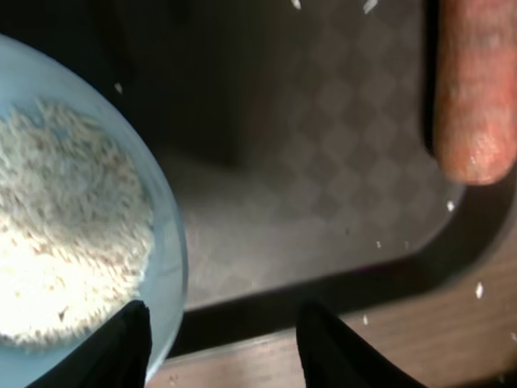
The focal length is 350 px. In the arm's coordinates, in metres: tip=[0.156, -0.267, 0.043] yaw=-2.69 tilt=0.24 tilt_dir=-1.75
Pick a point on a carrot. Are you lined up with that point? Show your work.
Carrot: at (481, 25)
Spot straight below the gripper: (200, 245)
Offset right in the image ≈ 0.088 m
Offset up in the image ≈ 0.082 m
Image right, in the arm's axes = (cos(yaw), sin(yaw)) = (cos(-2.69), sin(-2.69)) = (-0.900, -0.436)
Image up, in the arm's axes = (-sin(yaw), cos(yaw)) = (0.436, -0.900)
Move = offset right × image right + offset up × image up = 0.088 × (-0.900, -0.436) + 0.082 × (0.436, -0.900) = (-0.043, -0.112) m
Target = tip + move = (0.156, -0.267) + (-0.043, -0.112) = (0.113, -0.379) m
Distance to move = √((-0.043)² + (-0.112)²) = 0.120 m
Lined up (within 0.02 m)? 0.120 ≥ 0.02, so no
